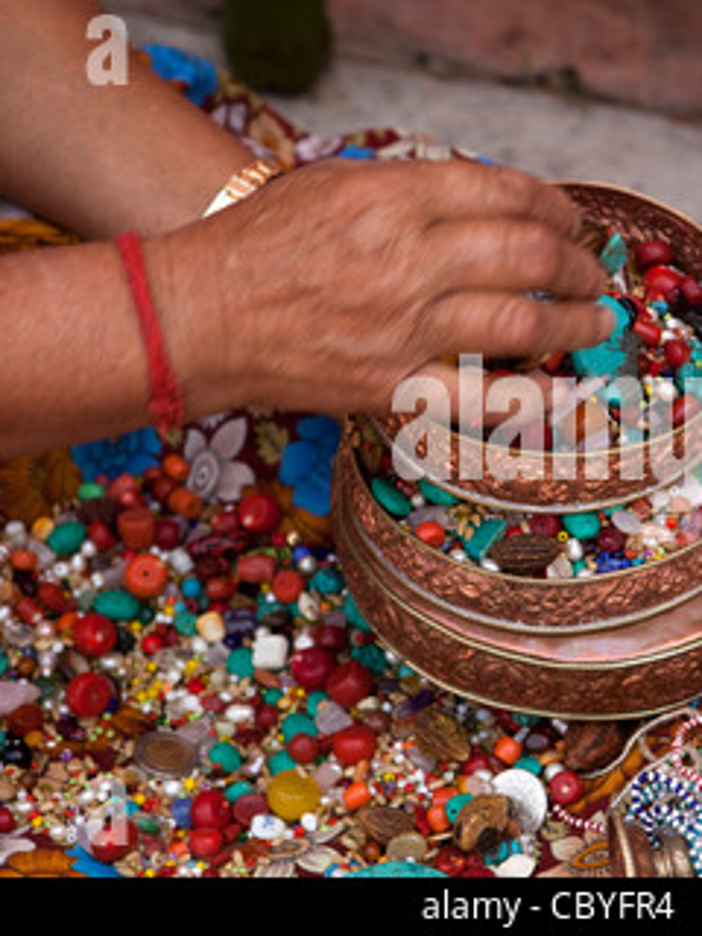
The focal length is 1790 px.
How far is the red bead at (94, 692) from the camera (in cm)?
68.5
